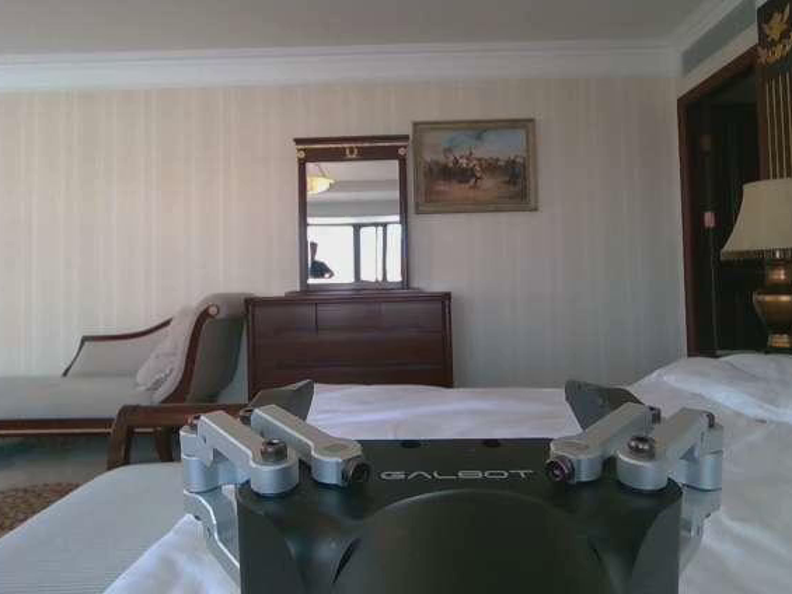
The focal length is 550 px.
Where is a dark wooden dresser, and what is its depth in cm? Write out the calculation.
Location: (374, 335)
Opposite edges: (249, 346), (450, 334)
Size in pixels = √((450 - 249)² + (346 - 334)²) = 201 px
Real size ≈ 111.9 cm
Distance from the camera = focal length × real size / size in pixels = 550 × 111.9 / 201 = 306.2 cm
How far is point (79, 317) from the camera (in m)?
3.515
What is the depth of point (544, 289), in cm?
356.1
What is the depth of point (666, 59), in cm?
361.2
